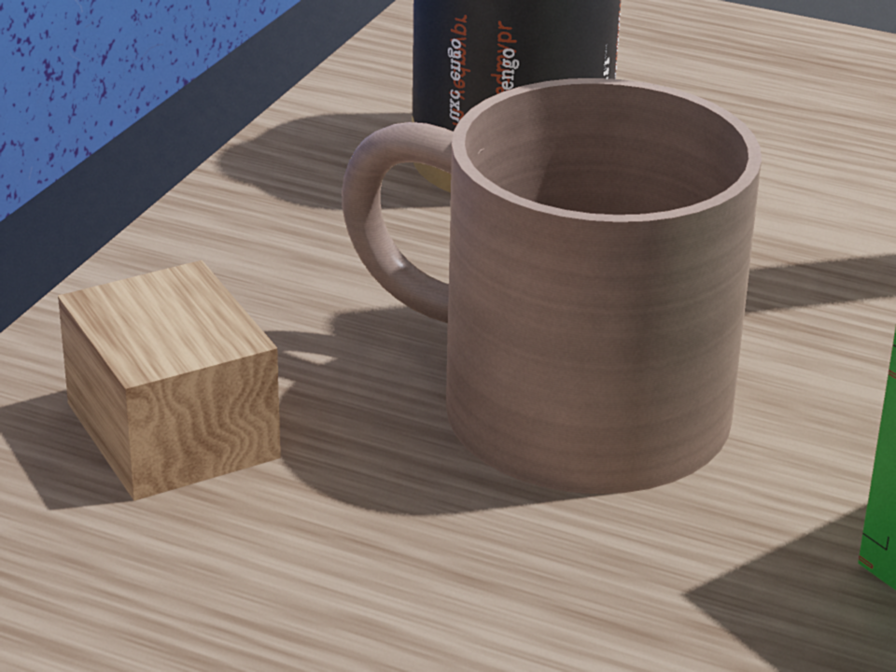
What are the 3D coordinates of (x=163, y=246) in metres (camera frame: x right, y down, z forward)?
(-0.082, -0.026, 0.607)

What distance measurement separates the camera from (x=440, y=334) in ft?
1.87

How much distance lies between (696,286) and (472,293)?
0.05 m

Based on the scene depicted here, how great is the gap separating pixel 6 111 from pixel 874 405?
53.8 centimetres

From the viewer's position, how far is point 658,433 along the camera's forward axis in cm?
50.5

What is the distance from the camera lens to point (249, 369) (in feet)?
1.65

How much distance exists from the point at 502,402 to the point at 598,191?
0.07m

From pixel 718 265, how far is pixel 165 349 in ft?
0.43

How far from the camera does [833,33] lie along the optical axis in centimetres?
74.1

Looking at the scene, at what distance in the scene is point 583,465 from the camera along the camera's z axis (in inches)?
19.95

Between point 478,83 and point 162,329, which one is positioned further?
point 478,83

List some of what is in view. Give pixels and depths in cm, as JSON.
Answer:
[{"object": "mug", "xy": [580, 297], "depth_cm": 48.2}]

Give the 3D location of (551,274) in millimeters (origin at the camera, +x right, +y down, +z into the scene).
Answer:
(24, -14, 481)

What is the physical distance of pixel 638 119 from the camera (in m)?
0.53

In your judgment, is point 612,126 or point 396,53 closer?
point 612,126

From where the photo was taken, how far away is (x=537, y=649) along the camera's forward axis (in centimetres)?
46.3

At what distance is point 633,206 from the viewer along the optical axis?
546 millimetres

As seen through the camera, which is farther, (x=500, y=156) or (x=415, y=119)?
(x=415, y=119)
